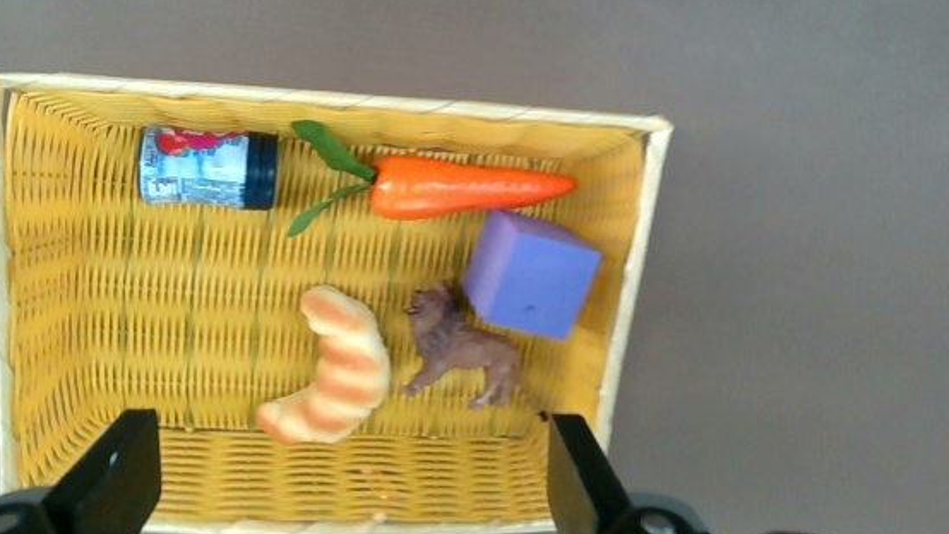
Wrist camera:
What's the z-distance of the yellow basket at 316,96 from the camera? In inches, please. 14.5 in from the camera.
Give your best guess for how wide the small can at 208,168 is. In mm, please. That'd be about 43 mm.
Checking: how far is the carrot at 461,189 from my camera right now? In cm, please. About 42.6 cm from the camera.
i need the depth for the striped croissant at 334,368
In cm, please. That's 44.1 cm.
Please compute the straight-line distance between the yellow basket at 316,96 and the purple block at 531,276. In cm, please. It comes to 17.2 cm.
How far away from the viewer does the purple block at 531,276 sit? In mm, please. It's roughly 413 mm from the lens.
